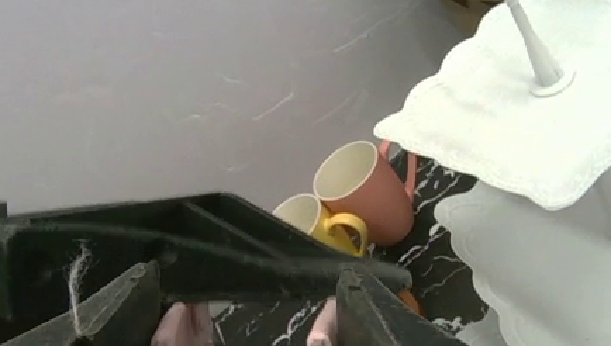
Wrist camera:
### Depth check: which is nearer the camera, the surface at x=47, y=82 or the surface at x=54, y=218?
The surface at x=54, y=218

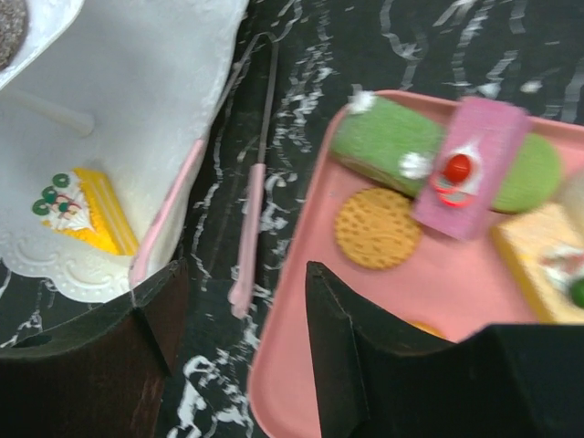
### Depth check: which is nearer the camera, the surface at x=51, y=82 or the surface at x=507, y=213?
The surface at x=507, y=213

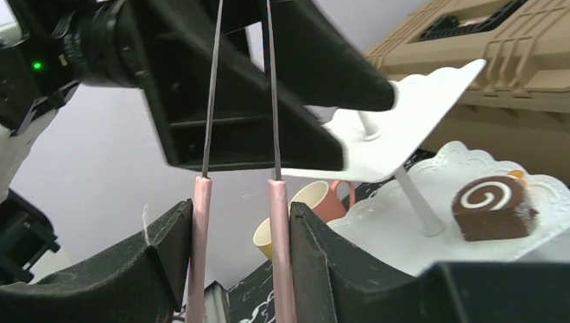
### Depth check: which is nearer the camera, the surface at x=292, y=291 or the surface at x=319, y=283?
The surface at x=319, y=283

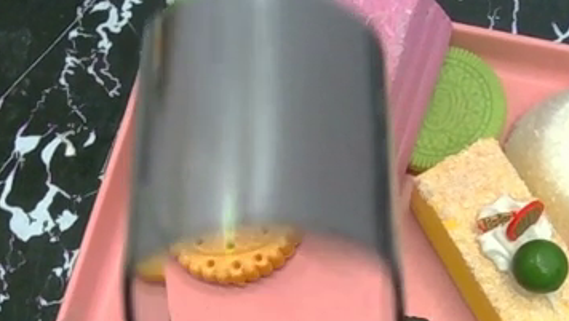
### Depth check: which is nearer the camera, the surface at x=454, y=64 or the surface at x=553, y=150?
The surface at x=553, y=150

